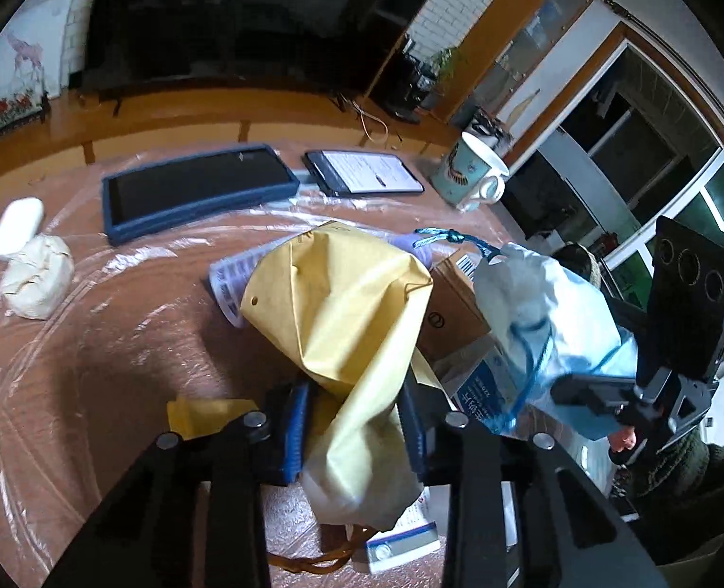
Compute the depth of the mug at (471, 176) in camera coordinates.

32.8 cm

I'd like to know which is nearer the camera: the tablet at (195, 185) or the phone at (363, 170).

the tablet

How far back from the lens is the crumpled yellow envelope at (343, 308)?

8.4 cm

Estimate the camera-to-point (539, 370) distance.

8.9 cm

